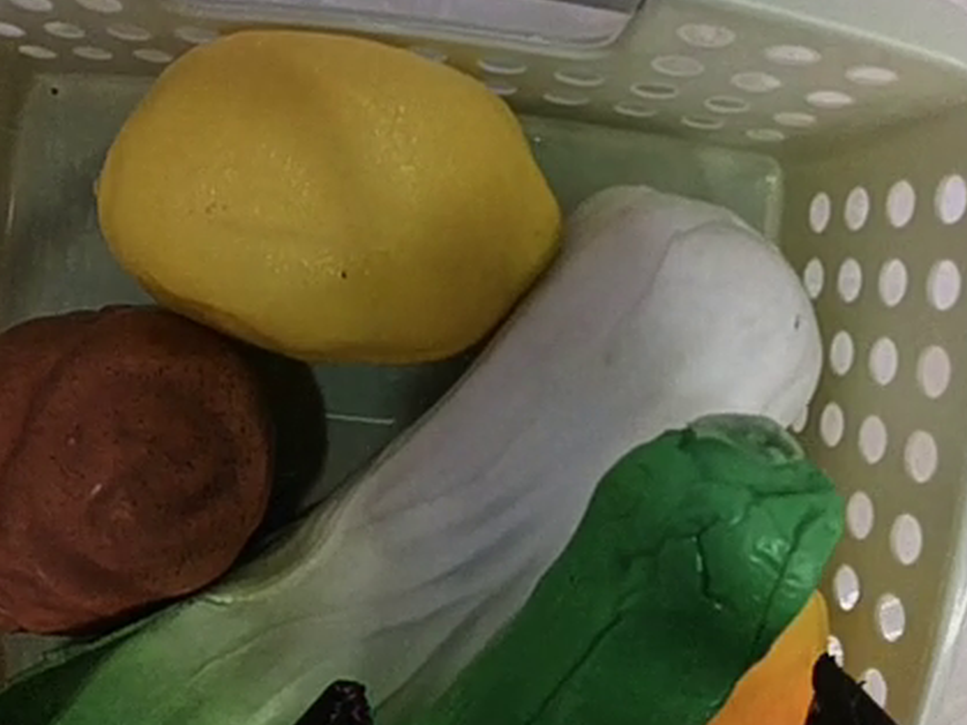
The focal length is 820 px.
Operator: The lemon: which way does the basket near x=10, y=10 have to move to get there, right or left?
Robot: right
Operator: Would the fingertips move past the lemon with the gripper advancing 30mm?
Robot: No
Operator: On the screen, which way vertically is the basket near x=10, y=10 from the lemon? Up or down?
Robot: up
